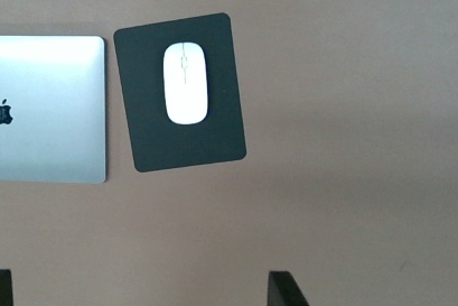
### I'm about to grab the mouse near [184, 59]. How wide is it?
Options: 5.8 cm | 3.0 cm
5.8 cm

